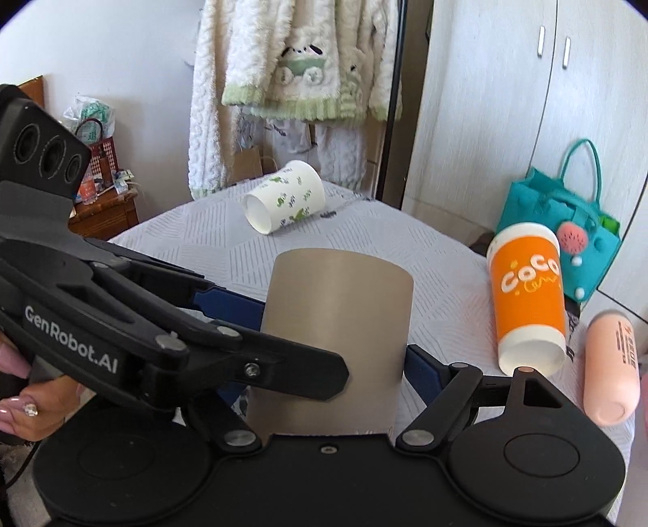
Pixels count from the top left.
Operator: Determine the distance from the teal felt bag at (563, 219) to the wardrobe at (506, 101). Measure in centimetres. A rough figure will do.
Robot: 36
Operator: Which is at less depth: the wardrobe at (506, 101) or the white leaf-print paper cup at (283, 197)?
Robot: white leaf-print paper cup
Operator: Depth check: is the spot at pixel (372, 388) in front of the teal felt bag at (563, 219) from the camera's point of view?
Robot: Yes
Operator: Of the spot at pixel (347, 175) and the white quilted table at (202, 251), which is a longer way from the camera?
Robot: spot at pixel (347, 175)
